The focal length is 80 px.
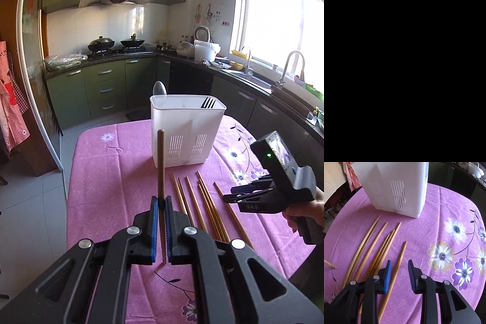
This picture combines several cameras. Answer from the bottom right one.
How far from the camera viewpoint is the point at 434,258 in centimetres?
14.2

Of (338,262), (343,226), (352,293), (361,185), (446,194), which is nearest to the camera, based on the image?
(352,293)

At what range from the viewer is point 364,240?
16.2cm

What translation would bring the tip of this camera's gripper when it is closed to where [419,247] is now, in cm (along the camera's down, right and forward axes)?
(-3.0, 3.7, 2.4)

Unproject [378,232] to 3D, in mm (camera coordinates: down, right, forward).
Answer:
(-25, -62, 171)

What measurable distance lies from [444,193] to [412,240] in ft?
0.779

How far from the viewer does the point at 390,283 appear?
0.129 meters

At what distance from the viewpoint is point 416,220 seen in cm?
17.6

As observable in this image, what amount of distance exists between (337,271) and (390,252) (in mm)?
169

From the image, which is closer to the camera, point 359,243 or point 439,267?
point 439,267

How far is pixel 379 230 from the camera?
0.173 metres

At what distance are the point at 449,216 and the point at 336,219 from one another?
1.355ft

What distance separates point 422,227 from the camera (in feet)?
0.553

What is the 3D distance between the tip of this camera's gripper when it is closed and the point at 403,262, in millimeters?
17

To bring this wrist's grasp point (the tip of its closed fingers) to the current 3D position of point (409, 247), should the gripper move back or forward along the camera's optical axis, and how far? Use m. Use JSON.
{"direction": "forward", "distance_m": 0.025}

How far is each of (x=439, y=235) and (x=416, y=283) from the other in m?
0.121

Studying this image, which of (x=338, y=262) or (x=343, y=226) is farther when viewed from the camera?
(x=343, y=226)

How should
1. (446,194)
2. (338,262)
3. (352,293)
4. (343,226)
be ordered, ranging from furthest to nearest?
1. (446,194)
2. (343,226)
3. (338,262)
4. (352,293)

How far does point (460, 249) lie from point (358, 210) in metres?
0.315

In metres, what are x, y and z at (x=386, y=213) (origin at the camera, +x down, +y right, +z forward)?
(-0.078, -0.048, 0.190)

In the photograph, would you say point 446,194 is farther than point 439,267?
Yes

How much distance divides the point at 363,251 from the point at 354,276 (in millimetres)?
61

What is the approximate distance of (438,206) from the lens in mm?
191

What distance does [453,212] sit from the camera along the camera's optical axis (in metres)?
0.182

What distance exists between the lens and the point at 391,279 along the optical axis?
130 mm

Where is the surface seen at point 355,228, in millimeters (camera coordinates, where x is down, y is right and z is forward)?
(-42, -141, 182)

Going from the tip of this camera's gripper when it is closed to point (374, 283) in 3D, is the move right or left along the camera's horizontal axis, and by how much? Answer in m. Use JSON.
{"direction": "left", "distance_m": 0.021}
